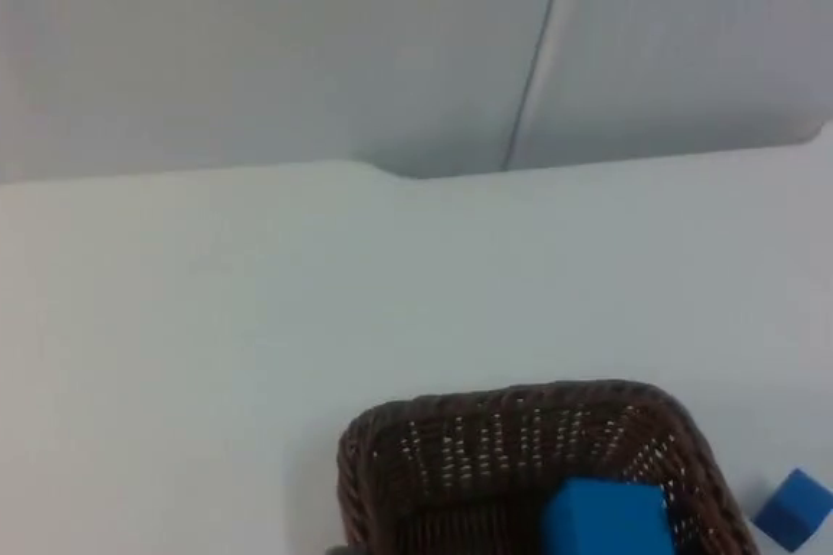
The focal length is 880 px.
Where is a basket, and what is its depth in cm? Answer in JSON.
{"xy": [371, 464], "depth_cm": 46.0}
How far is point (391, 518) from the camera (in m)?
0.494
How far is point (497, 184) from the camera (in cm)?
68.7
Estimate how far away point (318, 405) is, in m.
0.551
